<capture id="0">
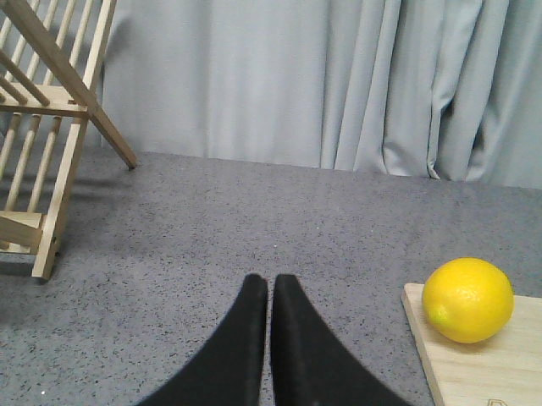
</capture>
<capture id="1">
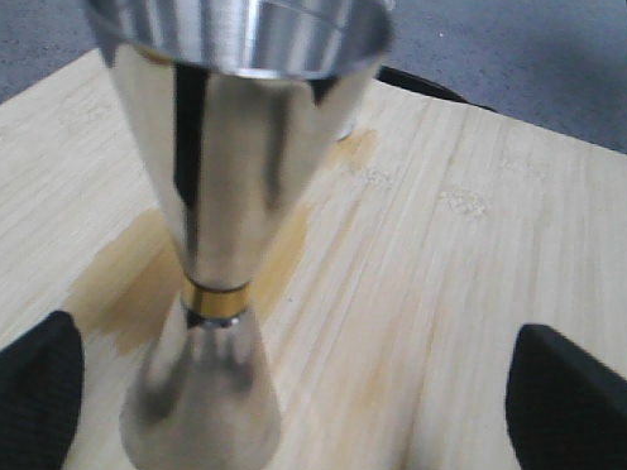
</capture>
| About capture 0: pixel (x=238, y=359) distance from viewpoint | 7.0 cm. |
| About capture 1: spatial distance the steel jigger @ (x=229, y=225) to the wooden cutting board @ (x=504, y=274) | 15.4 cm. |
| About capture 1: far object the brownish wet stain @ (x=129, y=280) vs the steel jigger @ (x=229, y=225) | The brownish wet stain. |
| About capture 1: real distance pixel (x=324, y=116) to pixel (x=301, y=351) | 11.7 cm. |
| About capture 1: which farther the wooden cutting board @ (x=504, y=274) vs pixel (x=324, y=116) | The wooden cutting board @ (x=504, y=274). |
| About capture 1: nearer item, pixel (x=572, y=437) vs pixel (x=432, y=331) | Pixel (x=572, y=437). |
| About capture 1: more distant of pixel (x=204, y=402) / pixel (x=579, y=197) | Pixel (x=579, y=197). |
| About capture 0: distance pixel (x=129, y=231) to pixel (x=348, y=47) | 41.8 cm. |
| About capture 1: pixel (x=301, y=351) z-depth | 19.0 cm. |
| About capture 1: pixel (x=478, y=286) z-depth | 22.4 cm. |
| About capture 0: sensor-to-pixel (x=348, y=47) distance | 64.4 cm. |
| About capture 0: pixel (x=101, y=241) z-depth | 47.3 cm. |
